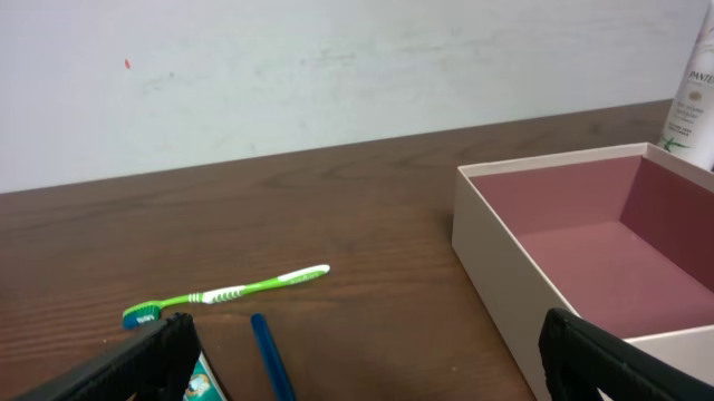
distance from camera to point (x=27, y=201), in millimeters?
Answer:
The depth of point (x=27, y=201) is 531 millimetres.
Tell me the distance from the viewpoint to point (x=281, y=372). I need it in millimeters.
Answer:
The image puts point (x=281, y=372) at a depth of 262 millimetres.
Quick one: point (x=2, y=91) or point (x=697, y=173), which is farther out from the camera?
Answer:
Comparing point (x=697, y=173) with point (x=2, y=91), the object at greater depth is point (x=2, y=91).
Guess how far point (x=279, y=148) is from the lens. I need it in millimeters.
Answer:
The distance between the lens and point (x=279, y=148) is 605 millimetres.
